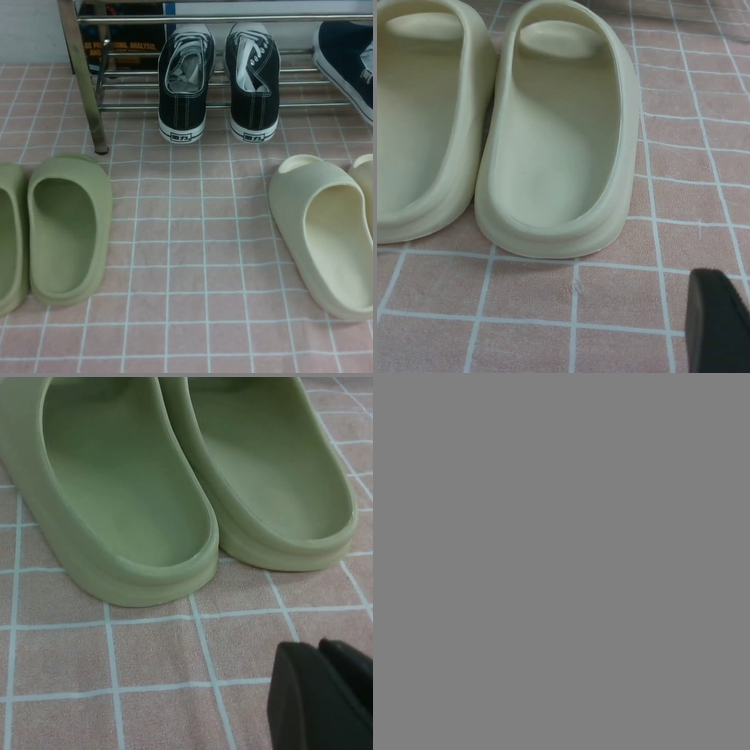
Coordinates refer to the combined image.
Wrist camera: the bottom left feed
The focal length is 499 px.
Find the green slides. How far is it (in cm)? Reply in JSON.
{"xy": [118, 479], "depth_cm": 32.1}
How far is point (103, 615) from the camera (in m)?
0.27
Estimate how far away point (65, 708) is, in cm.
22.7
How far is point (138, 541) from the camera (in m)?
0.28
